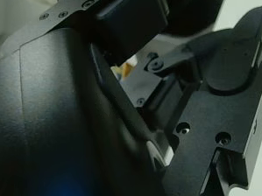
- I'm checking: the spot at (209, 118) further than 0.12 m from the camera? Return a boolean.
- false
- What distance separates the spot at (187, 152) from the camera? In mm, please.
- about 63 mm
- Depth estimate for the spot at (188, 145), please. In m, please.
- about 0.064 m
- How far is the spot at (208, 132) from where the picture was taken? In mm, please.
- about 64 mm
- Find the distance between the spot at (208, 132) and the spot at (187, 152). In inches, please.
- about 0.3 in
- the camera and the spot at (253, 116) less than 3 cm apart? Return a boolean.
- false
